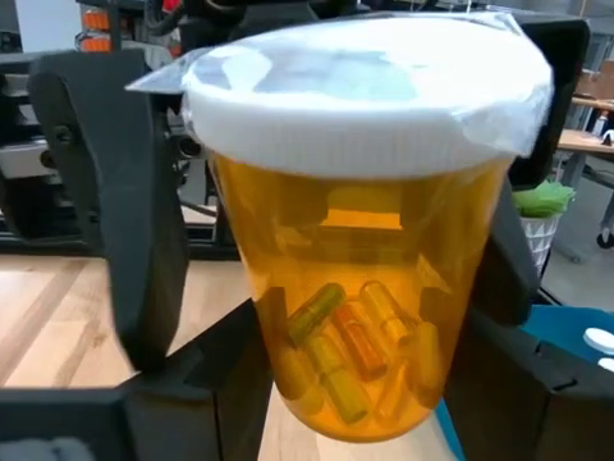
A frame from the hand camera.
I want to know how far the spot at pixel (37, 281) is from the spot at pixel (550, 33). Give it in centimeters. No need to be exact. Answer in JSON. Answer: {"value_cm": 50}
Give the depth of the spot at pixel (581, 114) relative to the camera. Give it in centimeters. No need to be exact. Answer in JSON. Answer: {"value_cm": 341}
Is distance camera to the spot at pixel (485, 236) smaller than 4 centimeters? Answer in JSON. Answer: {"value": false}
